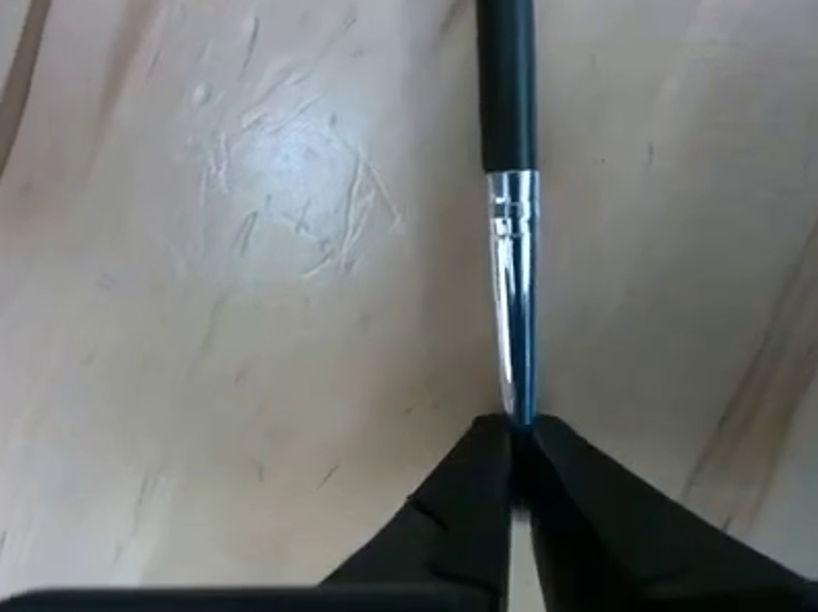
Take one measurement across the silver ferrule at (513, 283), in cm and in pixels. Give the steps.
True size ≈ 3.7 cm
Edge pixels: (513, 172), (513, 423)
Apparent size = 423 − 172 = 251 px
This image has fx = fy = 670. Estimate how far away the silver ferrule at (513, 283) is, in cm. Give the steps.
Distance from the camera = focal length × true size / apparent size = 670 × 3.7 / 251 = 9.9 cm
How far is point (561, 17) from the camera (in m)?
0.093
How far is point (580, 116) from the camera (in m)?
0.096
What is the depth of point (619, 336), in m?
0.103
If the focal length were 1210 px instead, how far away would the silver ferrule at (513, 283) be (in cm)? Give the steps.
Distance from the camera = focal length × true size / apparent size = 1210 × 3.7 / 251 = 17.8 cm
